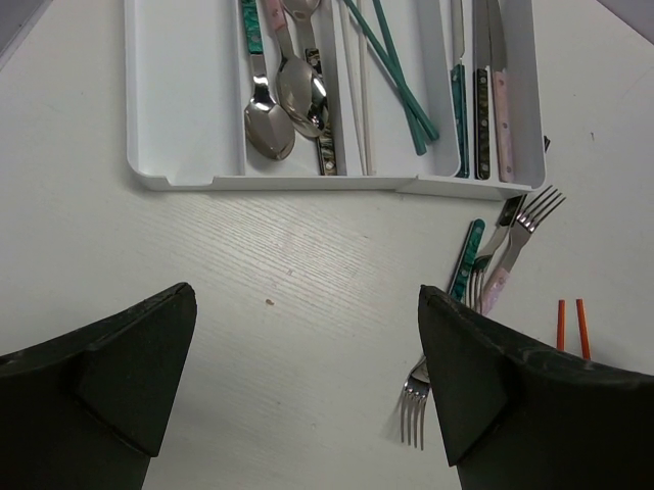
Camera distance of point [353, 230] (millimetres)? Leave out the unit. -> 350
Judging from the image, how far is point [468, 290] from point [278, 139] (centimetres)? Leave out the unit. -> 21.9
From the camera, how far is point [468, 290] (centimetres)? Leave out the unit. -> 37.3
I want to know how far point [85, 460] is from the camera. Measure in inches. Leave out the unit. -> 3.2
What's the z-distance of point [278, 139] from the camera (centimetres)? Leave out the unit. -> 31.9
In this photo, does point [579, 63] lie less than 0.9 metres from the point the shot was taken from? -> Yep
